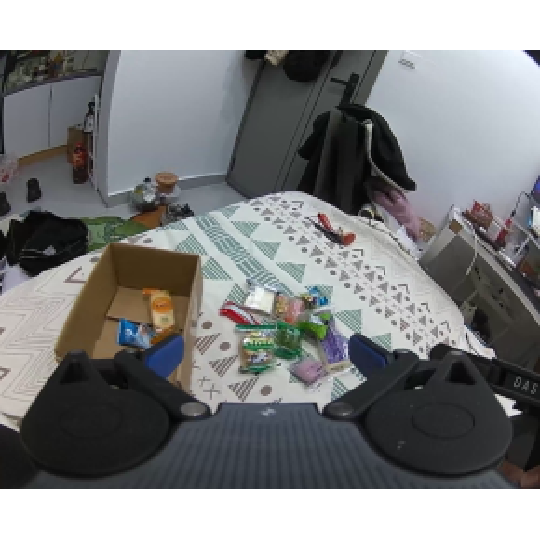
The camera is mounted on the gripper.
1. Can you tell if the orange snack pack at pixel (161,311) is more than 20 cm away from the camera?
Yes
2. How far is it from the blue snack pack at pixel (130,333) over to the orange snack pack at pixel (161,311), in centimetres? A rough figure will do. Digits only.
6
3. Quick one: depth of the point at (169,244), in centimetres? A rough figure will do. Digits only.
49
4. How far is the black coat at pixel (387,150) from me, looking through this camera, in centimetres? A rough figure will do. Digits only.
77
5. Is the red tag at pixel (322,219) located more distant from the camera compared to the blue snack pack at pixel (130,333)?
Yes
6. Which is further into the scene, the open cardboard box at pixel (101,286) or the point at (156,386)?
open cardboard box at pixel (101,286)
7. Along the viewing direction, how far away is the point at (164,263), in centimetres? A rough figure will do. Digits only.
36
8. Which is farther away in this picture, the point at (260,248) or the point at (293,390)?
point at (260,248)
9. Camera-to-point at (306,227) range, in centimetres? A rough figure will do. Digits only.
69
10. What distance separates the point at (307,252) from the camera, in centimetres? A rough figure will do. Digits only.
60
